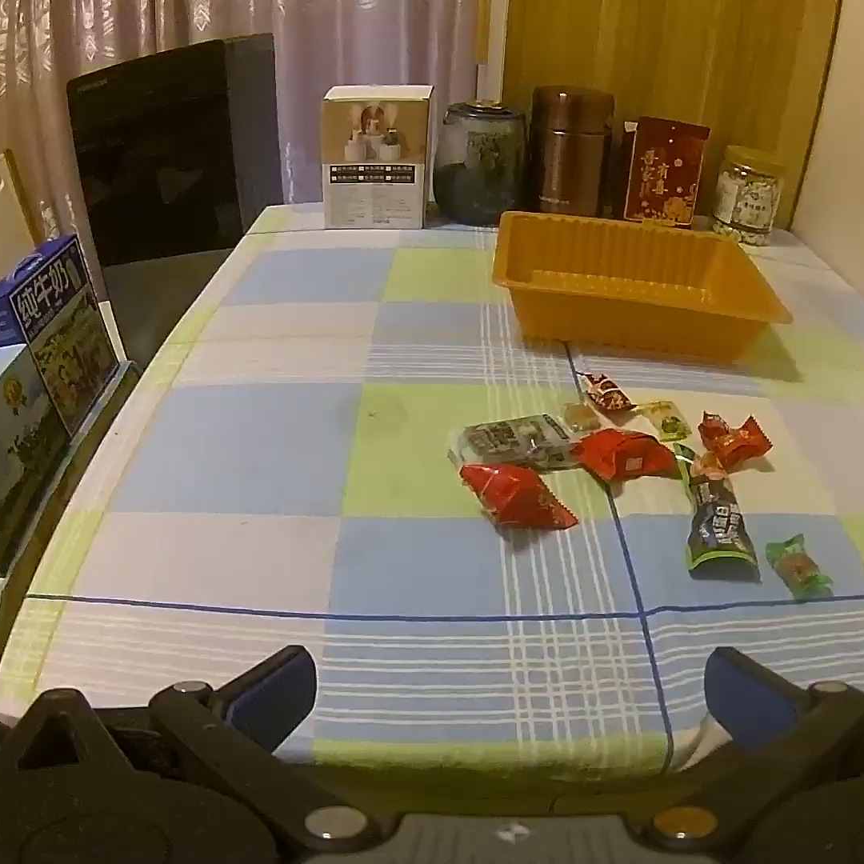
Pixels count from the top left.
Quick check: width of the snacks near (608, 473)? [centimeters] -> It measures about 3.4 cm.
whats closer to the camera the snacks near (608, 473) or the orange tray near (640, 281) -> The snacks is nearer the lens.
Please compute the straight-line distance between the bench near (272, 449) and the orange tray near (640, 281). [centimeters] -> Around 45.2 cm, point to point.
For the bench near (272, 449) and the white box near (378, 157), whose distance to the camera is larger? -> I'd go with the white box.
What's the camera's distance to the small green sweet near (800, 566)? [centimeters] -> That's 34.1 cm.
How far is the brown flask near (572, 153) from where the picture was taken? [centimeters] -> Its depth is about 68.4 cm.
